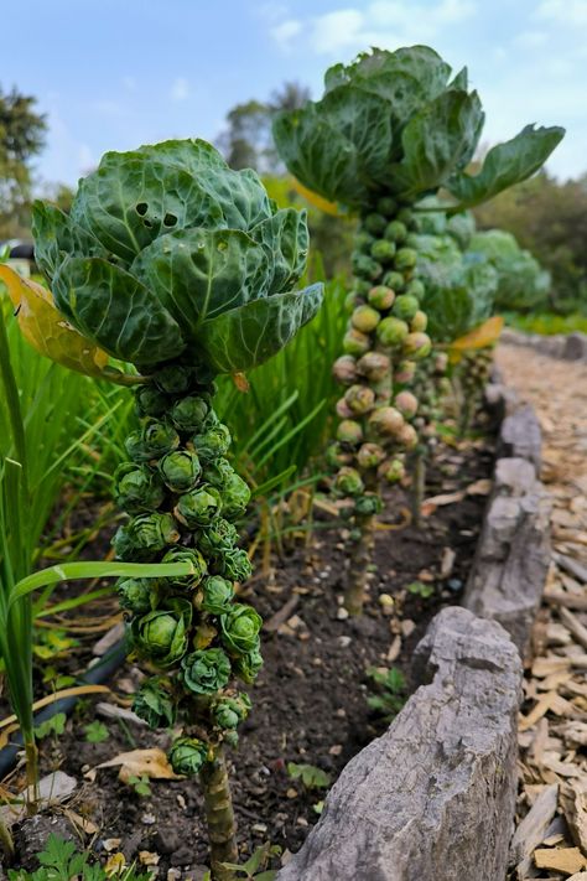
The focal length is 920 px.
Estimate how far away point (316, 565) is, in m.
1.271
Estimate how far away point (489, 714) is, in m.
0.784
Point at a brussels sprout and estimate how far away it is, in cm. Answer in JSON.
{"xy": [162, 633], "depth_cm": 64.6}
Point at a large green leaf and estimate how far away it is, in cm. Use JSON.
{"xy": [141, 202], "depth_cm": 61.8}
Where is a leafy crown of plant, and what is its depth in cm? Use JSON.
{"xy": [403, 133], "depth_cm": 95.2}
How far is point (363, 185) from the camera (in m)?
1.017
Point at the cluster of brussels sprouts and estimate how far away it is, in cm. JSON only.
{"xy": [202, 600], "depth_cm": 67.0}
